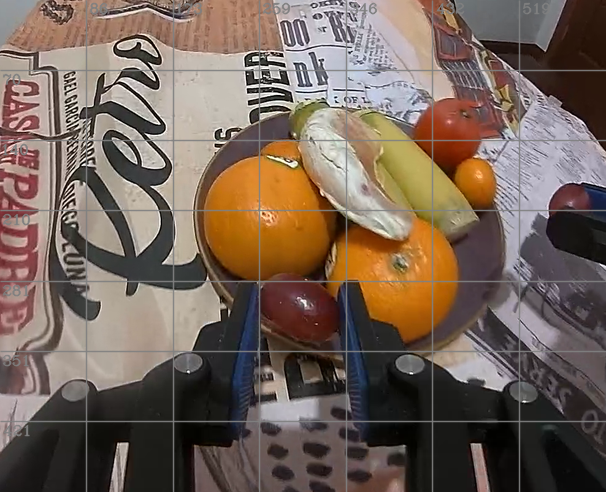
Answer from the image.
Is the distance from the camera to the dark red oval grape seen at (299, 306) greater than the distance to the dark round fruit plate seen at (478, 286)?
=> No
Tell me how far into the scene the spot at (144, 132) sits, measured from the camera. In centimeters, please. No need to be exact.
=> 26
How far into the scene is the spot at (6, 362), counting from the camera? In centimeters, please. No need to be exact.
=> 16
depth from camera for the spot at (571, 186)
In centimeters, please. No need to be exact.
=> 14
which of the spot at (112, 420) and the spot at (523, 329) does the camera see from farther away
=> spot at (523, 329)
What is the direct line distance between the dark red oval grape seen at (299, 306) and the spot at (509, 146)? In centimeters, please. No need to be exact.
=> 29
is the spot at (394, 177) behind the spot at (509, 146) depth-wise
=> No
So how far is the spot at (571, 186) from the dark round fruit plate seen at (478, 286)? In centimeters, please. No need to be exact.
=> 8
